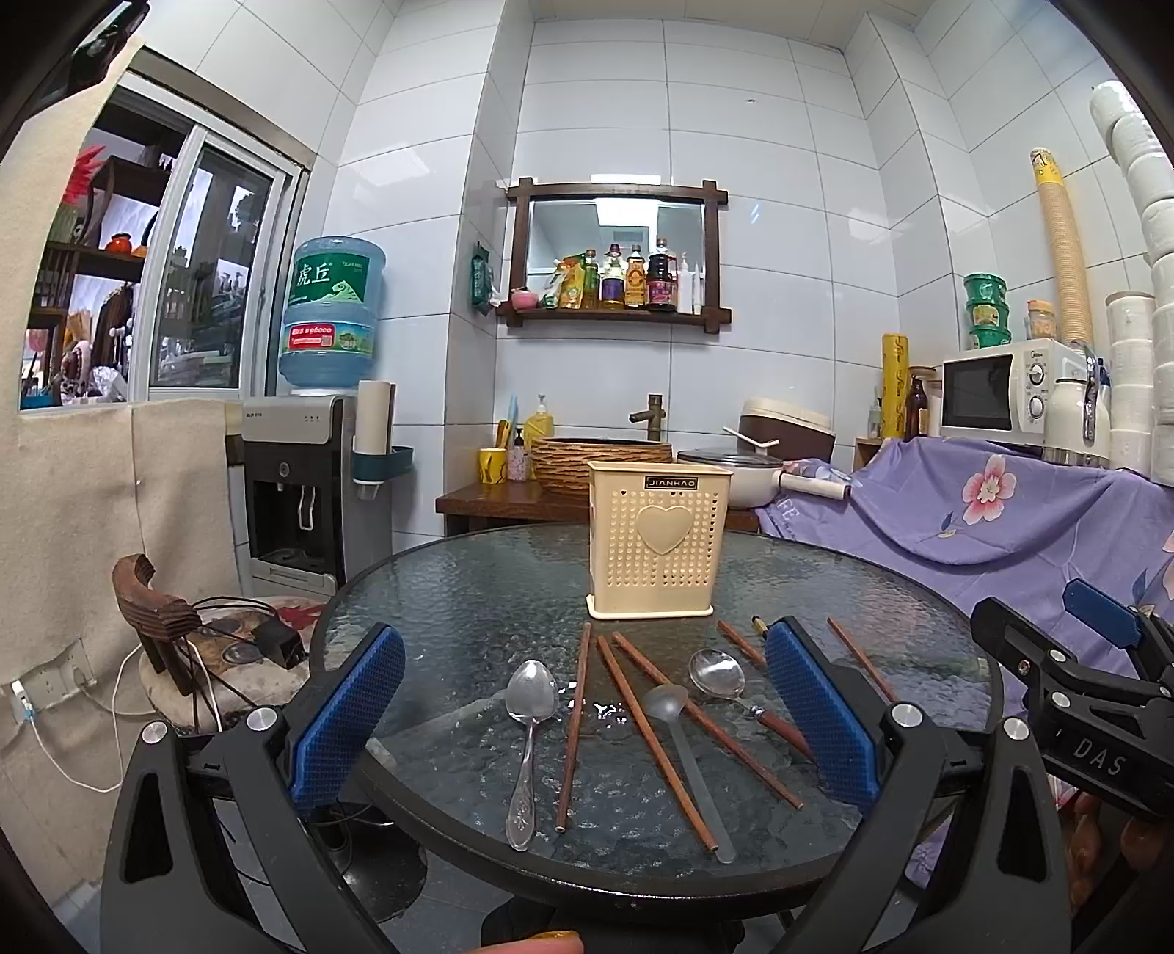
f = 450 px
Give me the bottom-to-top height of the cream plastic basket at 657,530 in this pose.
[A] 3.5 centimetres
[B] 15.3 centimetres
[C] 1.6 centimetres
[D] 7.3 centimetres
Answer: B
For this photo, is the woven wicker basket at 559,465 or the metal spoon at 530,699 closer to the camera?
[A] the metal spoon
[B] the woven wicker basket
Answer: A
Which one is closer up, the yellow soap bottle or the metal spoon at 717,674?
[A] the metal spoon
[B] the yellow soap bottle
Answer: A
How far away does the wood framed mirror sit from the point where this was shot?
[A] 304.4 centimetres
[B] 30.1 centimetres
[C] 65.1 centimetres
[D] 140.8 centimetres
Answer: D
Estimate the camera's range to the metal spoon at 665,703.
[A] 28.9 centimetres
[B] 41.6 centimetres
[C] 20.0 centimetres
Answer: A
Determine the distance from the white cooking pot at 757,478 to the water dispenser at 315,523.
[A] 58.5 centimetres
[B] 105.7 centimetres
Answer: B
